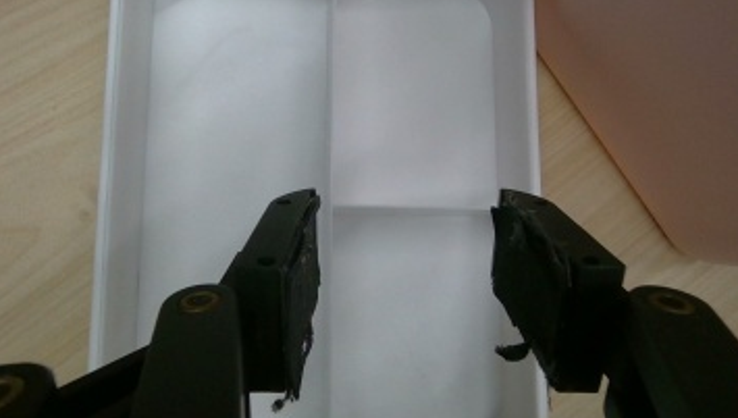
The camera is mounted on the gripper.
the pink wall seen at (689, 88) observed depth:
5.9 inches
estimated depth of the tray seen at (125, 80):
6.8 inches
the surface at (169, 400) depth:
2.1 inches
the surface at (487, 7) depth (from camera):
8.1 inches
farthest of the surface at (599, 107) and the surface at (641, 84):
the surface at (599, 107)
